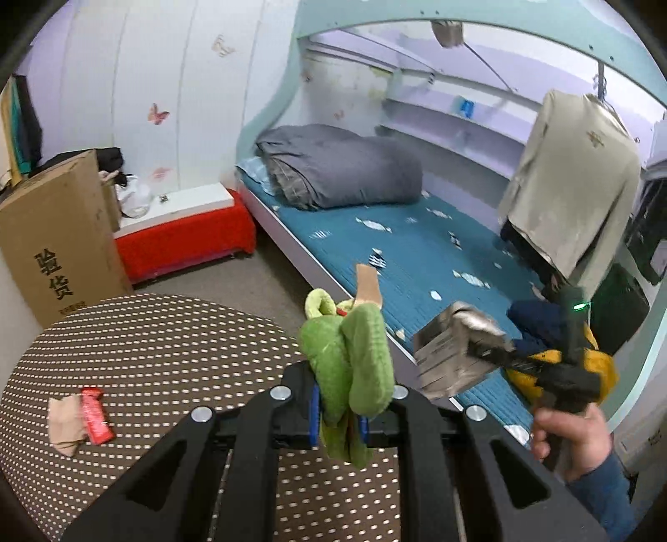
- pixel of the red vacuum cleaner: Not visible.
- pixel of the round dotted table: (167, 342)
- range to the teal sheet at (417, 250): 100.9 cm.
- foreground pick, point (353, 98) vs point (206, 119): Point (206, 119).
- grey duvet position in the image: (342, 167)
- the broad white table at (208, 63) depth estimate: Not in frame.
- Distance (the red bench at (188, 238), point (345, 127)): 134.8 cm.
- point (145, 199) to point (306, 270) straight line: 91.8 cm.
